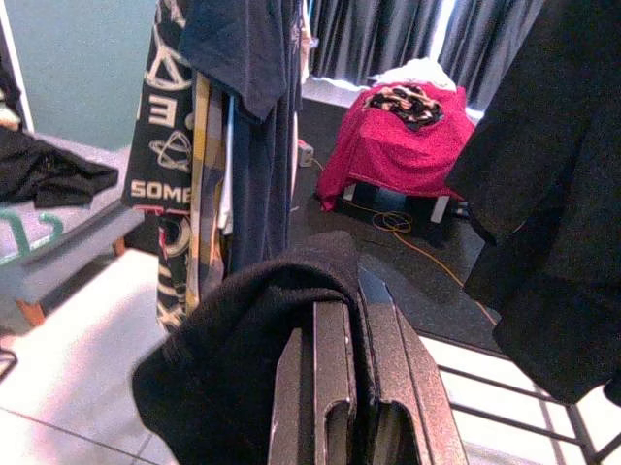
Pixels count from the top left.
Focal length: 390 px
Input: Between the surface at <528, 205> and the surface at <144, 441>, which is further from where the shot was taken? Answer in a sentence.
Output: The surface at <144, 441> is farther.
Input: i need the depth for the surface at <226, 224>
Tell me briefly.
Output: Maybe 517 millimeters.
Input: Camera-wise, the surface at <197, 367> or the surface at <211, 234>, which is closer? Answer in a sentence.
Output: The surface at <197, 367> is closest.
Input: what depth is the surface at <245, 182> at
Tell me briefly.
Output: Estimated at 498 millimeters.
Input: What is the depth value of the surface at <379, 447>? Tell me briefly.
Output: About 66 millimeters from the camera.
